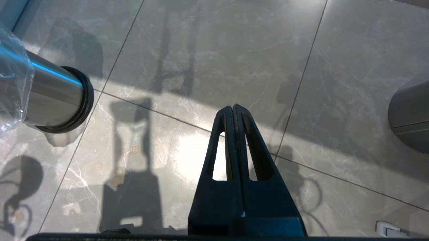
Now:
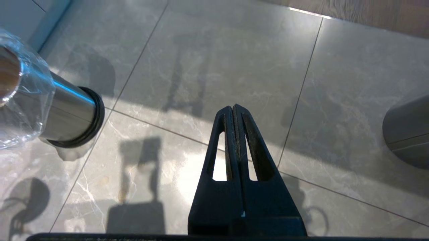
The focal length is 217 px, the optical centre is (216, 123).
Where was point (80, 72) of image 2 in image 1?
[63, 49]
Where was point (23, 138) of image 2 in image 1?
[3, 127]
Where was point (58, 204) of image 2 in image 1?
[52, 190]
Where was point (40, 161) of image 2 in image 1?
[29, 147]
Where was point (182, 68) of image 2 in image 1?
[176, 46]
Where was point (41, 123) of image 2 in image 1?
[21, 110]
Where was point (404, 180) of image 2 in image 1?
[406, 165]
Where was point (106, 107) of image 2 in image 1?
[95, 89]
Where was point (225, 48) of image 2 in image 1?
[223, 22]
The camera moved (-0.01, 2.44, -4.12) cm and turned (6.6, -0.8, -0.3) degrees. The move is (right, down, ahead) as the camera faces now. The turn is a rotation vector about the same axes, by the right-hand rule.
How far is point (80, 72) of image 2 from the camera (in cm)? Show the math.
Same point in image 1: (63, 49)
Lens distortion: small
Corrected for the turn = (63, 49) rotated by (-6.6, 0.8, 0.3) degrees = (73, 76)
Shift in x = 73 − 80 = -7 px, too small to triangulate
Depth ≈ 82.1 cm
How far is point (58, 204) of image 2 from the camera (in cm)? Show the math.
Same point in image 1: (52, 190)
Lens distortion: small
Corrected for the turn = (52, 190) rotated by (-6.6, 0.8, 0.3) degrees = (49, 217)
Shift in y = 217 − 204 = 13 px
Pixels from centre = 217 − 123 = 94 px
Depth = (focal length × move down − pixels from centre × move ahead) / shift = (217 × 2.44 − 94 × (-4.12)) / 13 = (529.48 − (-387.28)) / 13 = 916.76 / 13 = 70.5 cm
